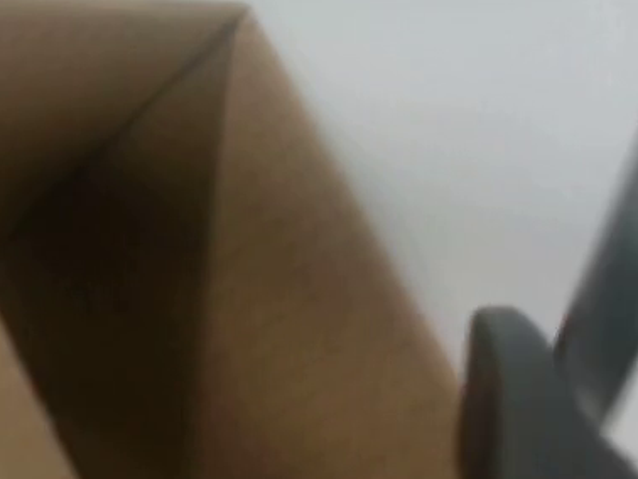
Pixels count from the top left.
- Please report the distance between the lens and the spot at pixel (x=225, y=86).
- 26.2 centimetres
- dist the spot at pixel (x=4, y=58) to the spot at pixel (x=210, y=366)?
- 10.4 centimetres
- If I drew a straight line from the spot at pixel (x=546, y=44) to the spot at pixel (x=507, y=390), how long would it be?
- 14.7 centimetres
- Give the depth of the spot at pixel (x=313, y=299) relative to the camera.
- 25.5 centimetres
